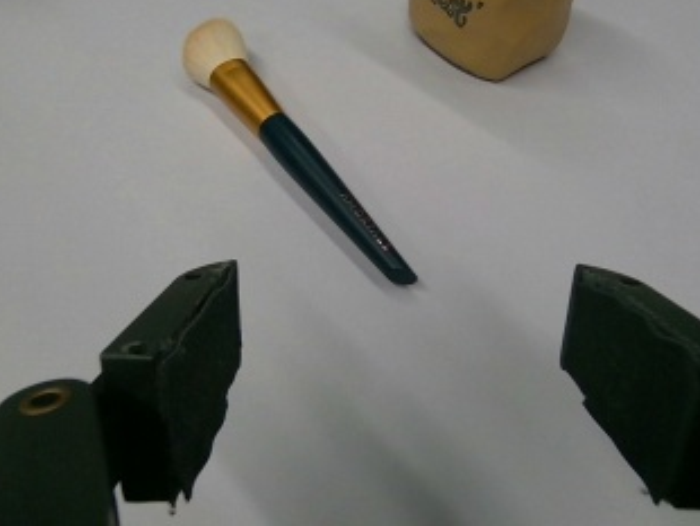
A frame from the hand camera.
Tell me how wide the copper ferrule is. Answer in centimeters. Number only.
1.9
Work out how far the copper ferrule near (x=240, y=89) is from the makeup brush near (x=215, y=55). Answer in centimeters. Number only.
2.6
Camera-to-makeup brush range, in centimeters? Number only.
23.7
